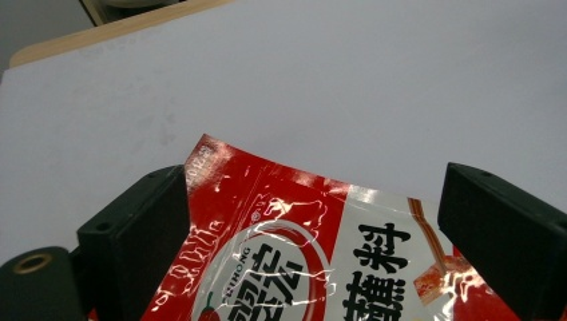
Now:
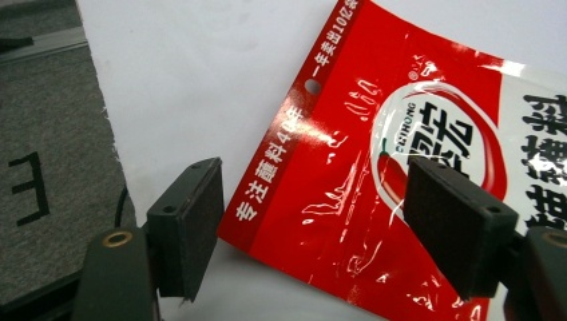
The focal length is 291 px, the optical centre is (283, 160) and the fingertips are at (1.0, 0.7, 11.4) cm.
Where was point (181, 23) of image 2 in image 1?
[72, 184]
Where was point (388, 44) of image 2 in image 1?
[236, 187]
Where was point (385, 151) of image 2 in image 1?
[210, 306]
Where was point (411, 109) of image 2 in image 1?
[245, 254]
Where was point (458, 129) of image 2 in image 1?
[286, 271]
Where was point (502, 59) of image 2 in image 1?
[349, 185]
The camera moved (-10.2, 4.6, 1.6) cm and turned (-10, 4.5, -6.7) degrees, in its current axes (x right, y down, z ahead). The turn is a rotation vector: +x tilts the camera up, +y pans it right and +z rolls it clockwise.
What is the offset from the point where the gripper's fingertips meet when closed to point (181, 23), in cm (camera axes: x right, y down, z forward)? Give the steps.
Same point in image 1: (72, 184)
Lens distortion: small
With the camera's turn undone = (72, 184) rotated by (10, -4.5, 6.7) degrees = (34, 105)
Parallax in x = 34 - 181 = -147 px
Pixels from centre = 34 - 283 = -249 px
Depth = (focal length × move right - pixels from centre × move ahead) / parallax = (291 × (-10.2) - (-249) × 1.6) / (-147) = (-2968.2 - (-398.4)) / (-147) = -2569.8 / (-147) = 17.5 cm
Right of the camera = (x - centre x) × depth / focal length = (181 - 283) × 17.5 / 291 = -6.1 cm
Down from the camera = (y - centre y) × depth / focal length = (23 - 160) × 17.5 / 291 = -8.2 cm
Offset = (right, down, depth) - fingertips = (-6.1, -8.2, 17.5) - (1.0, 0.7, 11.4) = (-7.1, -8.9, 6.1) cm
Between the fingers? no
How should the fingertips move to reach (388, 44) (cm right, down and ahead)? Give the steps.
Same point in image 1: (236, 187)
Lens distortion: small
With the camera's turn undone = (236, 187) rotated by (10, -4.5, 6.7) degrees = (212, 129)
Parallax in x = 212 - 388 = -176 px
Pixels from centre = 212 - 283 = -71 px
Depth = (focal length × move right - pixels from centre × move ahead) / parallax = (291 × (-10.2) - (-71) × 1.6) / (-176) = (-2968.2 - (-113.6)) / (-176) = -2854.6 / (-176) = 16.2 cm
Right of the camera = (x - centre x) × depth / focal length = (388 - 283) × 16.2 / 291 = 5.8 cm
Down from the camera = (y - centre y) × depth / focal length = (44 - 160) × 16.2 / 291 = -6.5 cm
Offset = (right, down, depth) - fingertips = (5.8, -6.5, 16.2) - (1.0, 0.7, 11.4) = (4.8, -7.2, 4.8) cm
Between the fingers? no
